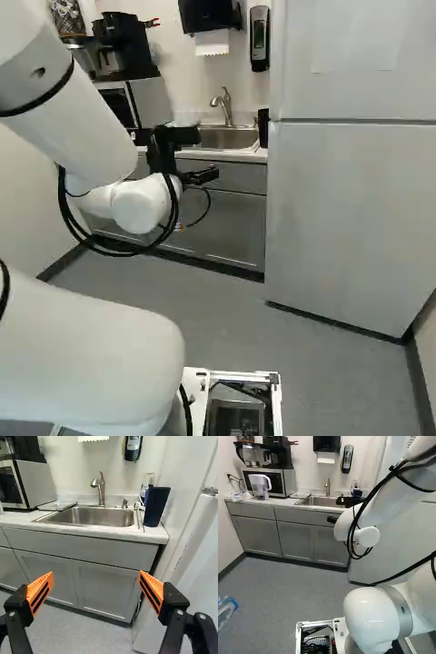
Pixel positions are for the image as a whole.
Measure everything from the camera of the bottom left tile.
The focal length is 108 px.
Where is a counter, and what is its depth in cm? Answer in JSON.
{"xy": [18, 518], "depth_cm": 69.6}
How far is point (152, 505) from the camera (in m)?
0.477
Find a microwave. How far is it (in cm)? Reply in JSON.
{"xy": [20, 483], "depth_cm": 70.6}
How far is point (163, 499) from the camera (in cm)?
44.8
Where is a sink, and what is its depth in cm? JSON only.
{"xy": [95, 517], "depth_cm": 93.5}
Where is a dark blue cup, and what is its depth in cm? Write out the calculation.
Pixel: (156, 506)
Opposite edges: (151, 527), (160, 487)
Size in pixels = √((160 − 151)² + (527 − 487)²) = 41 px
True size ≈ 17.1 cm
Depth = focal length × true size / size in pixels = 108 × 17.1 / 41 = 45.0 cm
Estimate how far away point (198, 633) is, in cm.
9.4
